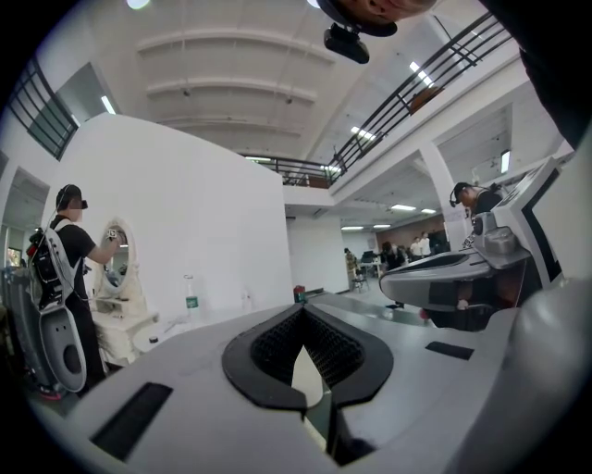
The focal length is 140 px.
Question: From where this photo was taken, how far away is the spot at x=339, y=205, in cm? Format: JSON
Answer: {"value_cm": 379.7}

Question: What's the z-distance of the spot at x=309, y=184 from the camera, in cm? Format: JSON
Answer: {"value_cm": 369.1}

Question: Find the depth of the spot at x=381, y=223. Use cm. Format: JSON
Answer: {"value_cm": 555.8}

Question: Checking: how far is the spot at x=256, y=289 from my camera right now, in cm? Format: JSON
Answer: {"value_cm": 115.0}

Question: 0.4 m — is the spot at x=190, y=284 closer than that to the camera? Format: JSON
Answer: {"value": false}

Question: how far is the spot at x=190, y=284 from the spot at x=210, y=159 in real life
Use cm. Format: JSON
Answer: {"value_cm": 116.7}

